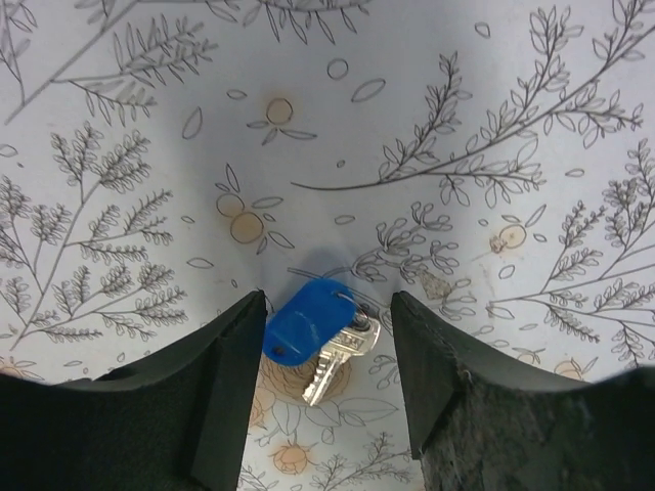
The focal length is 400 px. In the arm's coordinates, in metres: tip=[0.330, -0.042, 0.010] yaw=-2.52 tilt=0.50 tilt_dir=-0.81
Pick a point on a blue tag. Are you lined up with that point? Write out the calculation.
Blue tag: pixel (317, 312)
Going straight down, the gripper lands at: (329, 300)
Gap right in the image ≈ -0.004 m
Gap up in the image ≈ -0.004 m
Image right, in the arm's axes = (cos(yaw), sin(yaw)) = (cos(-2.52), sin(-2.52)) = (-0.813, -0.582)
Image up, in the arm's axes = (-sin(yaw), cos(yaw)) = (0.582, -0.813)
Move = gap right × image right + gap up × image up = -0.004 × (-0.813, -0.582) + (-0.004) × (0.582, -0.813) = (0.001, 0.006) m
New position = tip + move = (0.330, -0.042) + (0.001, 0.006) = (0.331, -0.036) m
Length of the move = √(0.001² + 0.006²) = 0.006 m
Lined up (within 0.02 m)? 0.006 < 0.02, so yes
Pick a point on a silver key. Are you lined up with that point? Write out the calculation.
Silver key: pixel (355, 340)
Going straight down, the gripper lands at: (329, 300)
Gap right in the image ≈ 0.010 m
Gap up in the image ≈ -0.021 m
Image right, in the arm's axes = (cos(yaw), sin(yaw)) = (cos(-2.52), sin(-2.52)) = (-0.813, -0.582)
Image up, in the arm's axes = (-sin(yaw), cos(yaw)) = (0.582, -0.813)
Move = gap right × image right + gap up × image up = 0.010 × (-0.813, -0.582) + (-0.021) × (0.582, -0.813) = (-0.020, 0.011) m
New position = tip + move = (0.330, -0.042) + (-0.020, 0.011) = (0.310, -0.031) m
Length of the move = √((-0.020)² + 0.011²) = 0.023 m
Lined up (within 0.02 m)? 0.023 ≥ 0.02, so no
